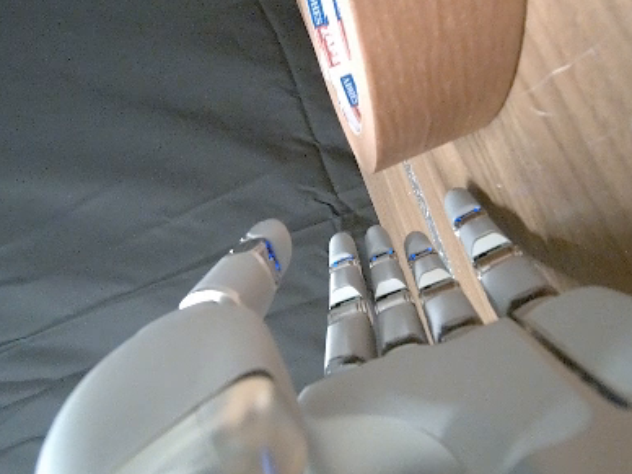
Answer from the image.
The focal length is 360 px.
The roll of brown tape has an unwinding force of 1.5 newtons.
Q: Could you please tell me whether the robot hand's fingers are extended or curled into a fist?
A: The robot hand's fingers are extended.
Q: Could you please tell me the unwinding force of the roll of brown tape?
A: The unwinding force of the roll of brown tape is 1.5 newtons.
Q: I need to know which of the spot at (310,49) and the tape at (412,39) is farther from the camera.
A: spot at (310,49)
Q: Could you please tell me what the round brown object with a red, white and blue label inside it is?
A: It is a roll of brown tape.
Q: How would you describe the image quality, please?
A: Slightly soft and grainy.
